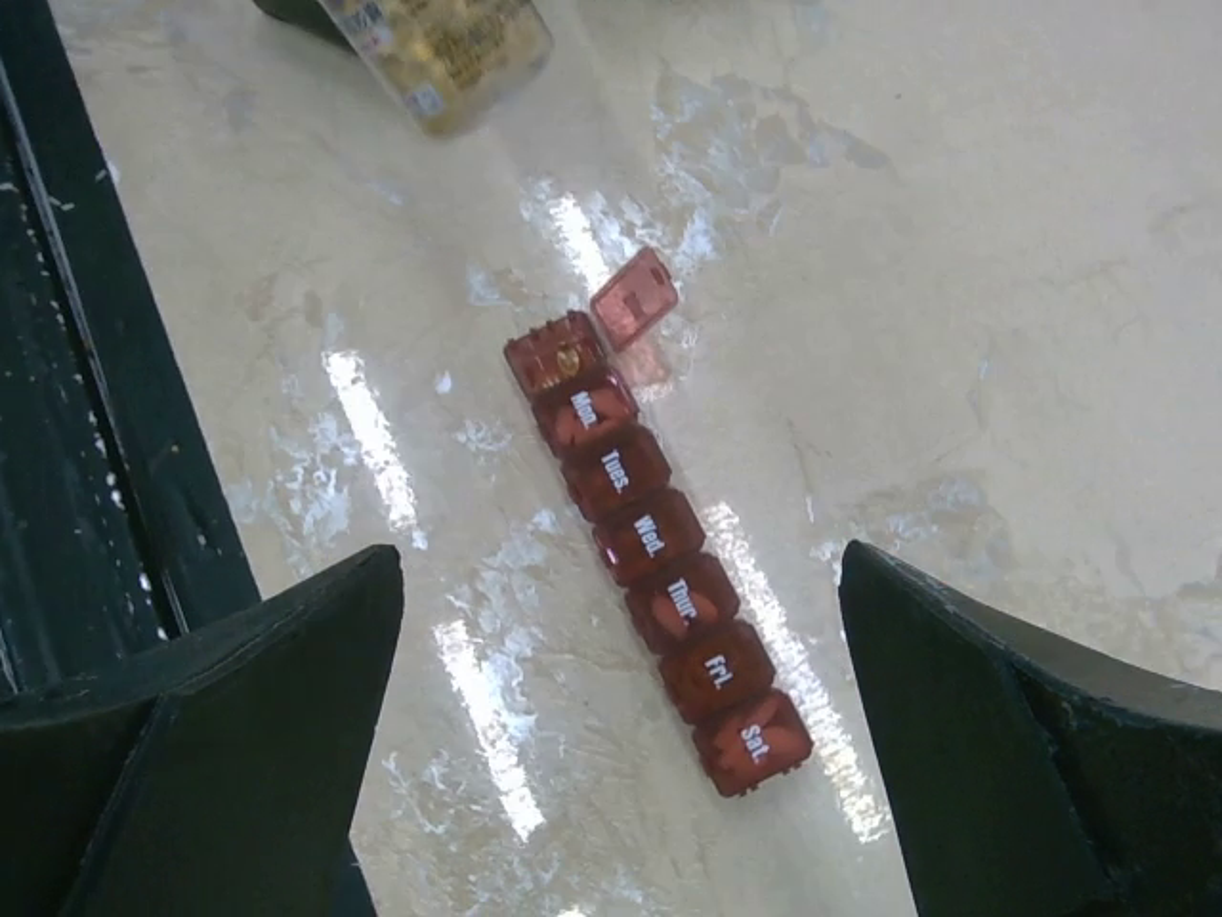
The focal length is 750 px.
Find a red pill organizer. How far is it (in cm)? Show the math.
Location: (753, 744)
Endpoints: (705, 768), (800, 720)
Size in pixels = √((800 − 705)² + (768 − 720)²) = 106 px
Actual size ≈ 3.9 cm
Depth = focal length × actual size / size in pixels = 750 × 3.9 / 106 = 27.6 cm
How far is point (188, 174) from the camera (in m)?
0.362
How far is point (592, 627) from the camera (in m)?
0.309
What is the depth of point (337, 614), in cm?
11.4
